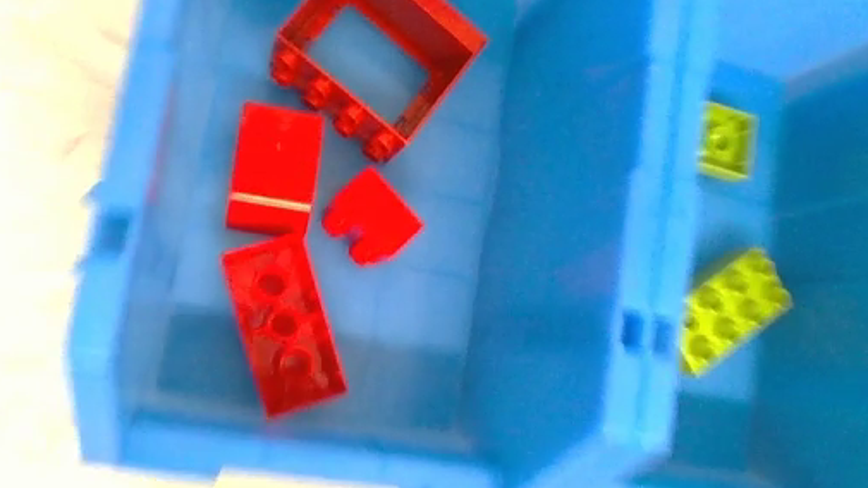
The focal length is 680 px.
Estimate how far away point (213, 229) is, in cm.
27.0
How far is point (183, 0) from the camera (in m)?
0.168
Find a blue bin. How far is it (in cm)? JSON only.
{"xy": [509, 347], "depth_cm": 25.5}
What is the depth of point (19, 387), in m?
0.252
